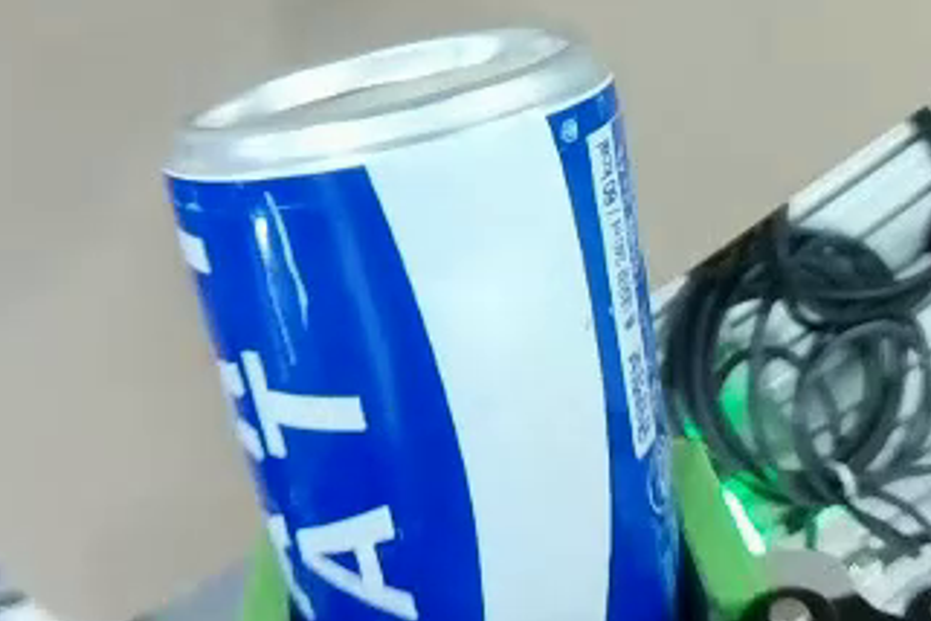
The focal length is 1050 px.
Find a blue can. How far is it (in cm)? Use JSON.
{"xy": [427, 422], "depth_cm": 9.9}
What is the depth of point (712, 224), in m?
0.378
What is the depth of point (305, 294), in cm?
9.7
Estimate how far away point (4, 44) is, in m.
0.334
